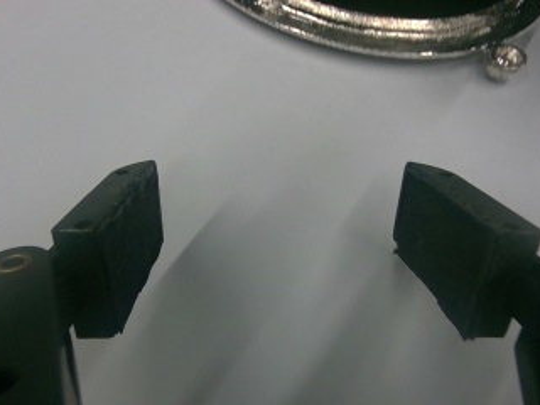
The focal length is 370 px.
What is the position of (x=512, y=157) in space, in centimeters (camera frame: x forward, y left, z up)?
(12.3, -8.0, 1.5)

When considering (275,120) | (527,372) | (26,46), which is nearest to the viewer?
(527,372)

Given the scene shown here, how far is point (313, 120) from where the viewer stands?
0.435ft

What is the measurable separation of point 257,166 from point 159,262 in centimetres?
4.5

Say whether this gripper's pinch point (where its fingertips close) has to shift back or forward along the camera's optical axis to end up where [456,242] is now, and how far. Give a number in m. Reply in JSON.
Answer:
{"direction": "back", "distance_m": 0.027}

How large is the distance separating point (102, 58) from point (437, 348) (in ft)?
0.53

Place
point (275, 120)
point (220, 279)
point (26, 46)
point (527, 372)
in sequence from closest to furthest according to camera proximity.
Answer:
1. point (527, 372)
2. point (220, 279)
3. point (275, 120)
4. point (26, 46)

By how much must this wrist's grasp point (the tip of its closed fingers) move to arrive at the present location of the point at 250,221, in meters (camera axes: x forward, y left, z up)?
(0.008, 0.007, -0.011)

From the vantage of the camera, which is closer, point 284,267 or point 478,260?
point 478,260

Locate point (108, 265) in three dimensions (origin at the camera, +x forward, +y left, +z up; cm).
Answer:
(7.2, 3.2, -1.3)

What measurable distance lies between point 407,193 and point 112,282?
0.07 metres

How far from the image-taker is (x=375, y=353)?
0.10 metres

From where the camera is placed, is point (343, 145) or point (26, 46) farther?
point (26, 46)

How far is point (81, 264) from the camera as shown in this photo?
7.0 centimetres

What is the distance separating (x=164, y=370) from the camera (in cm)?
9.7

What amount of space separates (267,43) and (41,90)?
93mm

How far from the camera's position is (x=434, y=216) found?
3.46 inches

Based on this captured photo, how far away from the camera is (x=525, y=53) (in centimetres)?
14.4

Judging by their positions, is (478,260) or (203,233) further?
(203,233)

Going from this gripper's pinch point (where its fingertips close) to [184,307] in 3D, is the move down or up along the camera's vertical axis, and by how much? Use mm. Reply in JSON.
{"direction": "down", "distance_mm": 35}

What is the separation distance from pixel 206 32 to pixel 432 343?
14.2cm

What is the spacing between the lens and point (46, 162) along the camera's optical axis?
0.419ft

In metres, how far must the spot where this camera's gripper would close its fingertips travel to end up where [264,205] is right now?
0.01

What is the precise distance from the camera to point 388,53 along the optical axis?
143mm

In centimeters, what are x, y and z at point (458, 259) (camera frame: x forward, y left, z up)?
(8.0, -4.0, -1.2)

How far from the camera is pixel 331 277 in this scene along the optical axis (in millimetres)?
107

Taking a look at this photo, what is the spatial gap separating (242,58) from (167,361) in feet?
0.38
